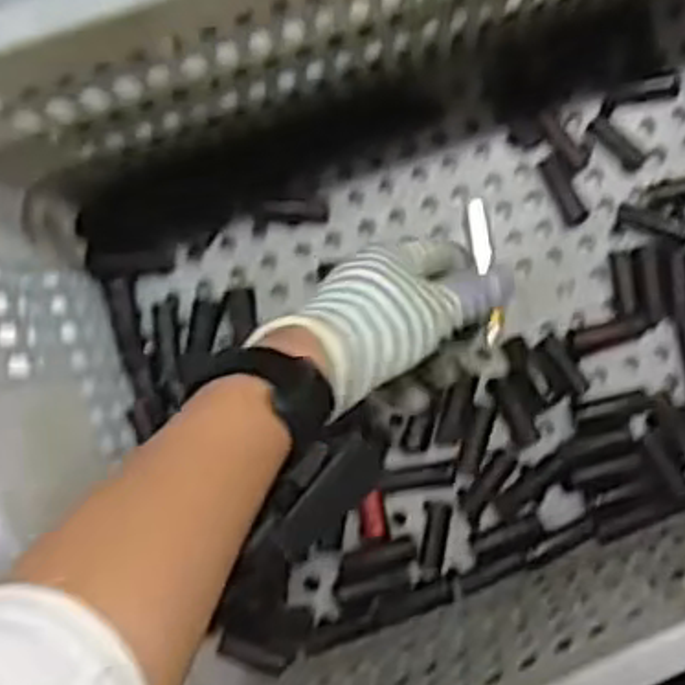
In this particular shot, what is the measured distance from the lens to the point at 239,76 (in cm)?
55.3

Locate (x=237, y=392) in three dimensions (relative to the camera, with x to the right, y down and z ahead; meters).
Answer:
(-0.041, 0.020, 0.453)

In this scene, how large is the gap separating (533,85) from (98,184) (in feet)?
0.902

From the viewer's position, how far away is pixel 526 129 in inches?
26.52

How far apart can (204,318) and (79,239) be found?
3.53 inches

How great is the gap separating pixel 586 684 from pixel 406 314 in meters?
0.190

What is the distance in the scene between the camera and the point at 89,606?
0.363 m

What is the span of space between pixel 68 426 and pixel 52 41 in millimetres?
240

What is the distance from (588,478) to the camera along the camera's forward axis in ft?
2.216

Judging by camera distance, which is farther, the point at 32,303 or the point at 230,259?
the point at 230,259

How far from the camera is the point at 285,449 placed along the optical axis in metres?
0.468

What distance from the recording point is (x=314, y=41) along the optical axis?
0.533 metres

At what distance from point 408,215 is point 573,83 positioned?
0.136 m

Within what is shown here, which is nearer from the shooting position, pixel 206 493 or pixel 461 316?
pixel 206 493

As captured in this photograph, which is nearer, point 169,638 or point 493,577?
point 169,638

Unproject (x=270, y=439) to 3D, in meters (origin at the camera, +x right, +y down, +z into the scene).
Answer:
(-0.028, 0.040, 0.459)

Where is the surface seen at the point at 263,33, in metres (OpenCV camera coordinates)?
(-0.036, -0.144, 0.509)

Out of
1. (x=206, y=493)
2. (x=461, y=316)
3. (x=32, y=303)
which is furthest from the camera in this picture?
(x=32, y=303)

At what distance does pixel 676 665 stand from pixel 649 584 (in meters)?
0.108

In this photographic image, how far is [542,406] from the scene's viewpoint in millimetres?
671

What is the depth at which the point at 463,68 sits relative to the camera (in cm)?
67.3

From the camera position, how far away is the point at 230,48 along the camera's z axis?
51.4 cm

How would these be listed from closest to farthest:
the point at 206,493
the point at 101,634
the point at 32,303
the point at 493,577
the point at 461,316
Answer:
the point at 101,634
the point at 206,493
the point at 461,316
the point at 32,303
the point at 493,577
